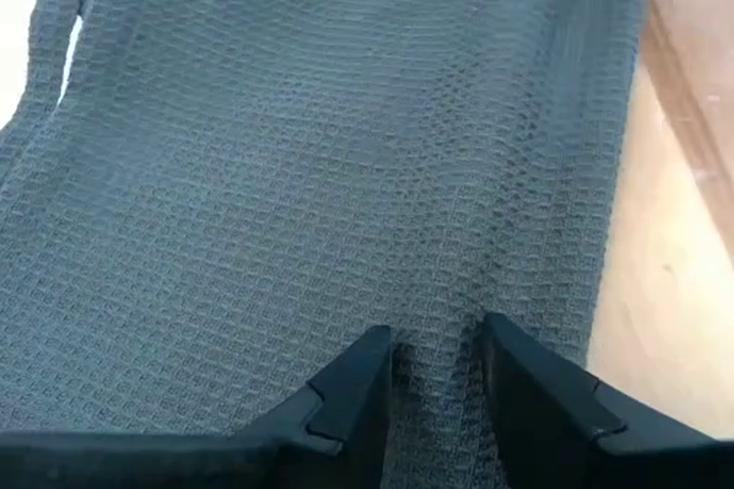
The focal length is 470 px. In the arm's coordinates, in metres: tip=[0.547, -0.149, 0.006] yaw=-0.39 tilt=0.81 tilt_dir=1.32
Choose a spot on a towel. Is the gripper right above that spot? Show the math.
Towel: pixel (435, 327)
Going straight down, the gripper lands at: (441, 347)
Gap right in the image: about -0.001 m
Gap up in the image: about 0.004 m
Image right, in the arm's axes = (cos(yaw), sin(yaw)) = (cos(-0.39), sin(-0.39)) = (0.925, -0.380)
Image up, in the arm's axes = (-sin(yaw), cos(yaw)) = (0.380, 0.925)
Move = gap right * image right + gap up * image up = -0.001 * (0.925, -0.380) + 0.004 * (0.380, 0.925) = (0.001, 0.004) m
New position = tip + move = (0.547, -0.149) + (0.001, 0.004) = (0.548, -0.145) m
Distance to move = sqrt(0.001^2 + 0.004^2) = 0.004 m
Lined up (within 0.02 m)? 0.004 < 0.02, so yes
